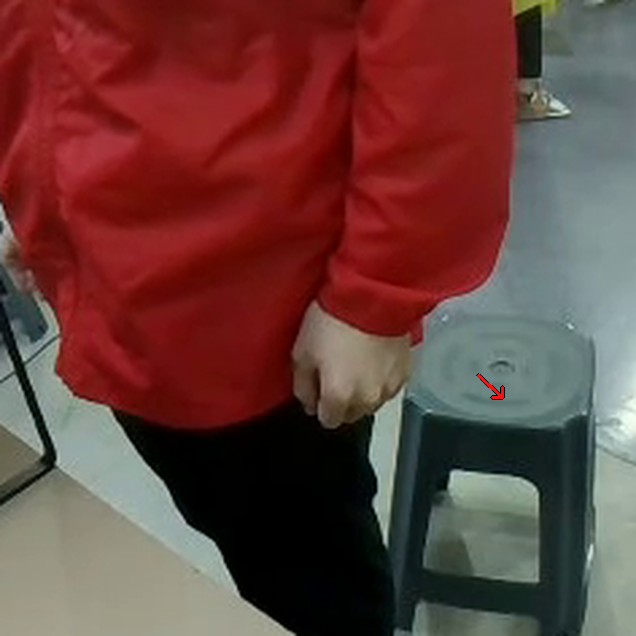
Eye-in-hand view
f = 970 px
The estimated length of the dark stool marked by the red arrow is 0.44 metres.
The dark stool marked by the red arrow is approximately 0.28 metres in width.
